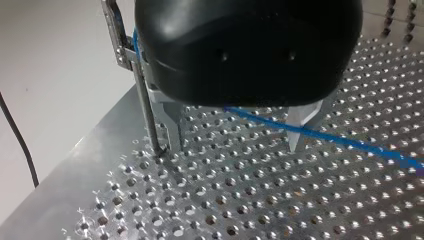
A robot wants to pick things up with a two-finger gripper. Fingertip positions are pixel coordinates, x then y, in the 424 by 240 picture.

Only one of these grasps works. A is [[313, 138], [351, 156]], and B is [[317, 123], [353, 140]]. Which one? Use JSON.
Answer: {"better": "A", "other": "slips"}

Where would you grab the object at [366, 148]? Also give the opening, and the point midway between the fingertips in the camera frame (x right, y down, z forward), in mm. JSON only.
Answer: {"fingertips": [[332, 134], [338, 159]], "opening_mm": 30, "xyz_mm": [118, 16, 299]}

